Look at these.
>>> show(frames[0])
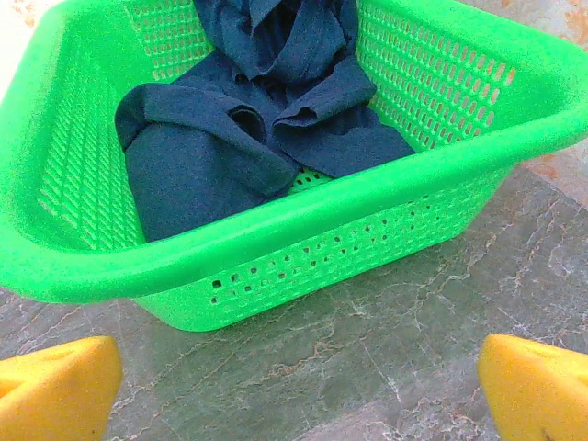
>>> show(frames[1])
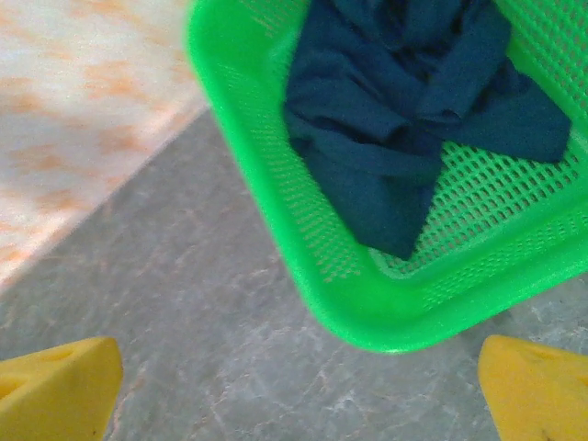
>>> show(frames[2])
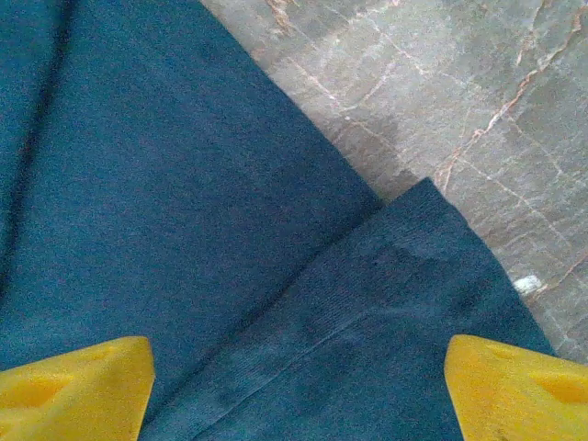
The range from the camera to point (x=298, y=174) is 110 mm.
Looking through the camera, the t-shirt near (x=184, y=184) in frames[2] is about 115 mm away.
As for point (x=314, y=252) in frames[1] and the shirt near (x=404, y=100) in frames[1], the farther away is the shirt near (x=404, y=100) in frames[1].
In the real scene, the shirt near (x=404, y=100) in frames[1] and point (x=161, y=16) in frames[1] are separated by 256 mm, point to point.
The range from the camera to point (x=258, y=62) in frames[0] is 299 mm.
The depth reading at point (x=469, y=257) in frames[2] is 101 mm.
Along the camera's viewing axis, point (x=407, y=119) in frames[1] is 286 mm out.
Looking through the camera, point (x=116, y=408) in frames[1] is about 452 mm away.
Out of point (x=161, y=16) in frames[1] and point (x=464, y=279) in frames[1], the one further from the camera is point (x=161, y=16) in frames[1].
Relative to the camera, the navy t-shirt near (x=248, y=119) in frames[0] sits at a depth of 237 mm.
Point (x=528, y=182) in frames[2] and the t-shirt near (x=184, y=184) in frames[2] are 104 mm apart.
